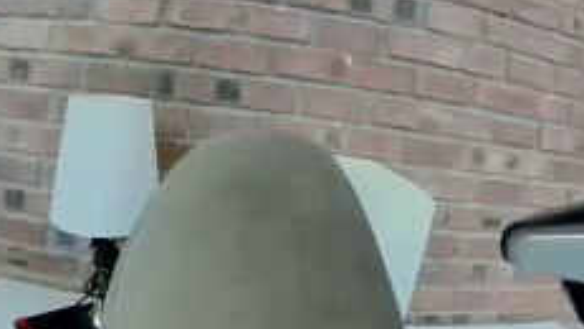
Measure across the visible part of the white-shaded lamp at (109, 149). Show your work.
Physical span ≈ 17.9 cm
Endpoints: (97, 236), (117, 98)
Apparent span = √((117 - 97)² + (236 - 98)²) = 139 px
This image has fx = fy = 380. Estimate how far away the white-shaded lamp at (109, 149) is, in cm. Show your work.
Distance from the camera = focal length × physical span / apparent span = 380 × 17.9 / 139 = 48.9 cm
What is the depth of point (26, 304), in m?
0.590
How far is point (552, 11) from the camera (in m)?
0.627
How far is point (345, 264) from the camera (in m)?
0.083
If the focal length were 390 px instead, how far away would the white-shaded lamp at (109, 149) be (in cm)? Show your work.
Distance from the camera = focal length × physical span / apparent span = 390 × 17.9 / 139 = 50.2 cm
